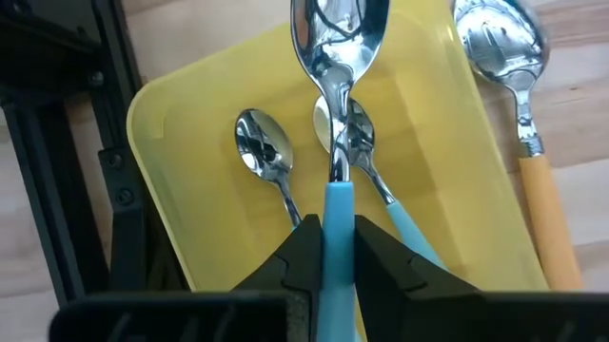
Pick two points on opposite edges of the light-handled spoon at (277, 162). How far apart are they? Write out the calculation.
Real span ≈ 2.3 cm
Edges: (259, 176), (292, 152)
Span in pixels = √((292 − 259)² + (176 − 152)²) = 41 px
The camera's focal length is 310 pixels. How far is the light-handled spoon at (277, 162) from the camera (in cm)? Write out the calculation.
Depth = focal length × real span / span in pixels = 310 × 2.3 / 41 = 17.4 cm
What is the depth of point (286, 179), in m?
0.17
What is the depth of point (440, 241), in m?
0.17
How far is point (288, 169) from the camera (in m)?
0.17
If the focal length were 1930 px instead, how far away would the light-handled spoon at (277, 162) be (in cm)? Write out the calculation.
Depth = focal length × real span / span in pixels = 1930 × 2.3 / 41 = 108.3 cm
